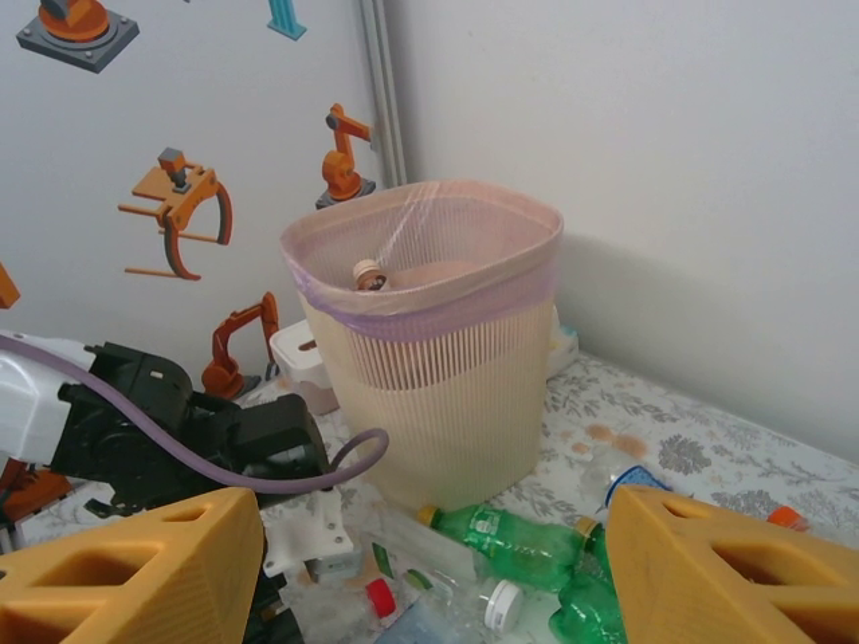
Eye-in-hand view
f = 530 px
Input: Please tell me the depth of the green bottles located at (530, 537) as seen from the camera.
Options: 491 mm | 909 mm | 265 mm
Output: 491 mm
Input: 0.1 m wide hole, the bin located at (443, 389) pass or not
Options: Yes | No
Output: No
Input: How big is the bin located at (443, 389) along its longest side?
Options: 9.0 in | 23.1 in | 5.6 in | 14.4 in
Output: 14.4 in
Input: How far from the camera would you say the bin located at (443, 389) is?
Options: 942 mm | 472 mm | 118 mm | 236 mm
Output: 472 mm
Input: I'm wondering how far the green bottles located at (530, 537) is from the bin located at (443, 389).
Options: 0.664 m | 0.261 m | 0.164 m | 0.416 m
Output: 0.164 m
